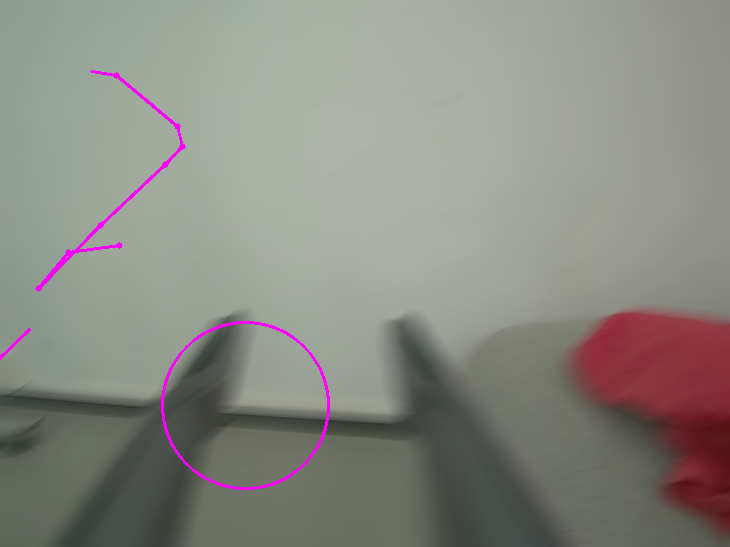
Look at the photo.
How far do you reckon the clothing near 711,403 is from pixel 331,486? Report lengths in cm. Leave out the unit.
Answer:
57.5
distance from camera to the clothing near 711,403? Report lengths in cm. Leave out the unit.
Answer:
22.6
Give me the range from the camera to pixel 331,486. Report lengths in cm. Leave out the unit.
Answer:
63.6
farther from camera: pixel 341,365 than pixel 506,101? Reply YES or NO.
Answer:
YES
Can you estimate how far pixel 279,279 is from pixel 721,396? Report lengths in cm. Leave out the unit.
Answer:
55.3
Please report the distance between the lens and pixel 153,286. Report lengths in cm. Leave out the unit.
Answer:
66.8
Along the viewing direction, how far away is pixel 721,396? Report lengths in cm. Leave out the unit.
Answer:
22.4
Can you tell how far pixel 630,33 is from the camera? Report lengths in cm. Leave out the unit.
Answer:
47.6
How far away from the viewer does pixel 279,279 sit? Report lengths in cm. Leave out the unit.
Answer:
64.1
